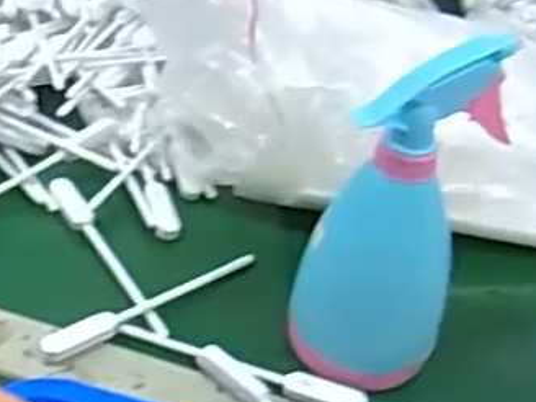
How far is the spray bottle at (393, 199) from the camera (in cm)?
49.2
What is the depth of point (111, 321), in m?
0.549
